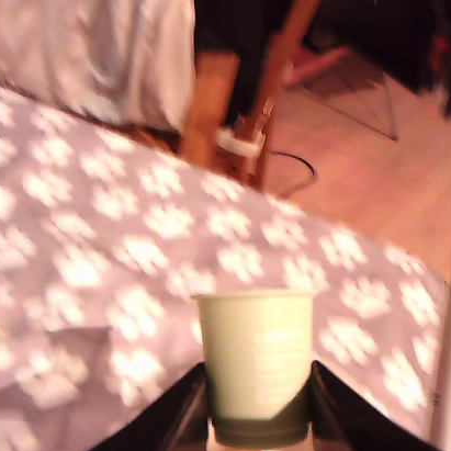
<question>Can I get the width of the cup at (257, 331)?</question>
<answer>Around 2.5 cm across.</answer>
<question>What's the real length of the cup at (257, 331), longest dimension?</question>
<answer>around 3.7 cm</answer>
